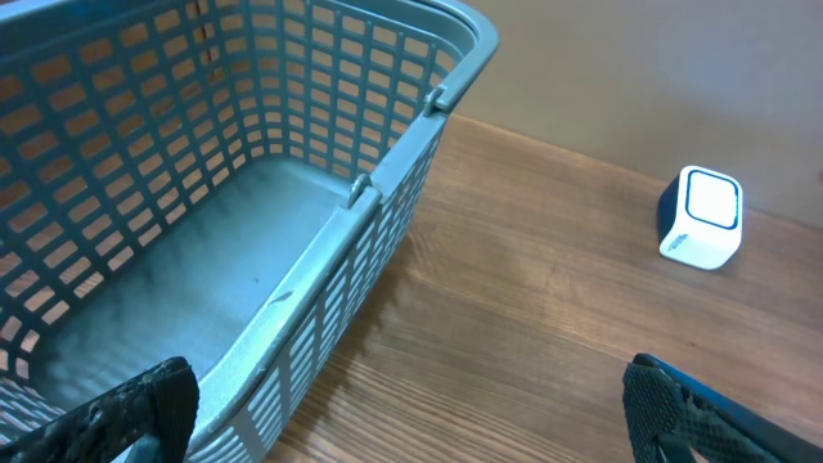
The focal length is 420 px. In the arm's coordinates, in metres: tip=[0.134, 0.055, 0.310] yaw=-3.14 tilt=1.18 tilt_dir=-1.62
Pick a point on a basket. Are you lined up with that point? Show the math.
Basket: at (184, 252)
Spot straight below the gripper: below the image
Gap right in the image ~ -0.215 m
Gap up in the image ~ 0.248 m
Image right, in the arm's axes = (cos(yaw), sin(yaw)) = (cos(-3.14), sin(-3.14)) = (-1.000, -0.002)
Image up, in the arm's axes = (-sin(yaw), cos(yaw)) = (0.002, -1.000)
Move = gap right * image right + gap up * image up = -0.215 * (-1.000, -0.002) + 0.248 * (0.002, -1.000) = (0.215, -0.248) m
New position = tip + move = (0.134, 0.055) + (0.215, -0.248) = (0.349, -0.193) m
Distance to move = sqrt(0.215**2 + (-0.248)**2) = 0.328 m
Lined up (within 0.02 m)? 0.328 >= 0.02, so no
